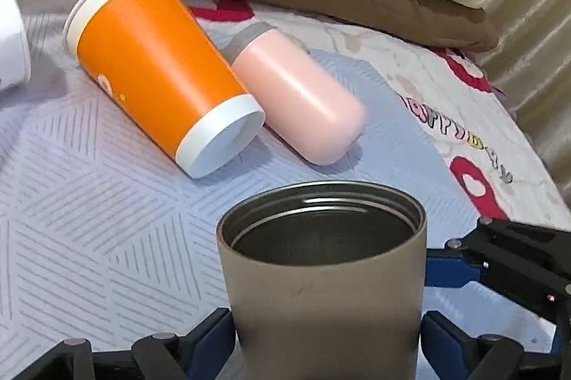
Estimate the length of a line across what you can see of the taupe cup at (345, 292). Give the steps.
True size ≈ 6.2 cm
Edges: (233, 318), (424, 275)
Size in pixels = √((424 − 233)² + (318 − 275)²) = 196 px
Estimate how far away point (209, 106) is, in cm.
20.6
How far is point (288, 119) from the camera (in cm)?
27.6
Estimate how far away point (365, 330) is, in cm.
11.6
